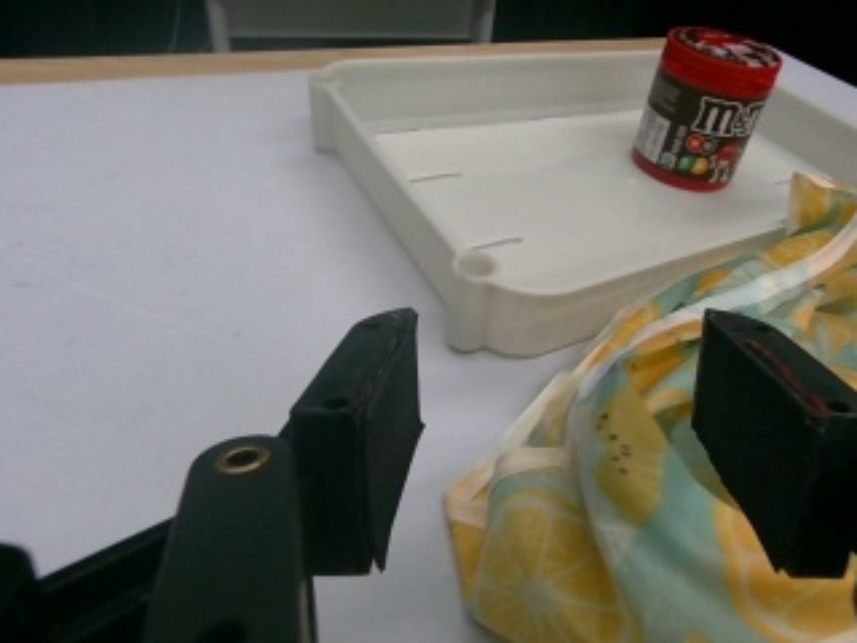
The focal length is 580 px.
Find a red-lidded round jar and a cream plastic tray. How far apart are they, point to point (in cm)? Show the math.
Red-lidded round jar: at (719, 70), depth ≈ 30.6 cm
Cream plastic tray: at (480, 140), depth ≈ 35.4 cm
Difference in the image plane ≈ 13.0 cm
Depth difference = 35.4 - 30.6 = 4.8 cm
Straight-line distance = √(difference in the image plane² + depth difference²) = √(13.0² + 4.8²) = 13.9 cm
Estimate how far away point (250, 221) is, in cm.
26.3
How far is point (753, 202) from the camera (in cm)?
35.7
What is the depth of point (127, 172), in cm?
27.5
